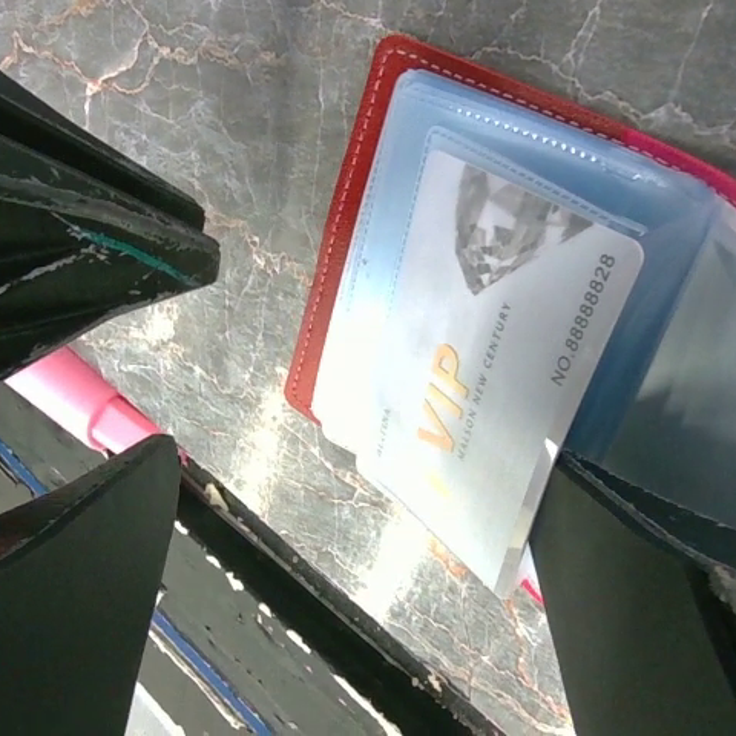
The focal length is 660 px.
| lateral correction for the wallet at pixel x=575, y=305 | Right. |
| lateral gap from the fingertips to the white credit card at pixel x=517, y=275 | Right by 3.2cm. |
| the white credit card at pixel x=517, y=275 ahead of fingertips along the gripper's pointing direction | 1.1cm. |
